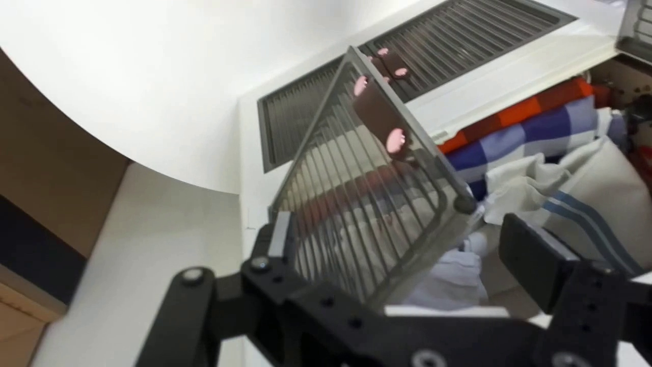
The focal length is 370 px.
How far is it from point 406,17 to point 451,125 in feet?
0.890

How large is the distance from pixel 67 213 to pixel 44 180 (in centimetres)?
11.1

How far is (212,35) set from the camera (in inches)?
23.00

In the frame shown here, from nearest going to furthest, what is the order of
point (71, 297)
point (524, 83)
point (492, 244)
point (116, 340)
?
point (524, 83) < point (492, 244) < point (116, 340) < point (71, 297)

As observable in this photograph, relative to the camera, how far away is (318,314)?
87 mm

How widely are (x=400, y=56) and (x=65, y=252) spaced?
1029 millimetres

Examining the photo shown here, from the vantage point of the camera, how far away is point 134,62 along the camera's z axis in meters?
0.588

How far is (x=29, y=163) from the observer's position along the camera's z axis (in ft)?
3.402

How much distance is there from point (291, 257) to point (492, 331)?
64mm

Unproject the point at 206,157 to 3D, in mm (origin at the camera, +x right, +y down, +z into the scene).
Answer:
(-232, -53, 717)

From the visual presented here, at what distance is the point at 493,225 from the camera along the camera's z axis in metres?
0.447

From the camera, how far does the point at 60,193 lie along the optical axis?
1093mm

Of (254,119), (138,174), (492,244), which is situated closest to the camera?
(492,244)

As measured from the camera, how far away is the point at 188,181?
0.742 meters

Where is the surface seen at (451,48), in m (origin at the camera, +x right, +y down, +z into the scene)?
(0.157, -0.172, 0.471)

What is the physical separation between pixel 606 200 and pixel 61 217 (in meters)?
1.246

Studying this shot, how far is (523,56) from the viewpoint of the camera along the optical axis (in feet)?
1.321

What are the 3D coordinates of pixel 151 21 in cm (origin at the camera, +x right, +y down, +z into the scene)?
(-26.1, -24.3, 55.5)

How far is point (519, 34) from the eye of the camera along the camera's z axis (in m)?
0.427

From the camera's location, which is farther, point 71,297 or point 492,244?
point 71,297

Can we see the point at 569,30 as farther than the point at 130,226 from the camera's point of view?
No

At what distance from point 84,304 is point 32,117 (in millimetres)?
591

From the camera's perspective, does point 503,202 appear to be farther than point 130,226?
No
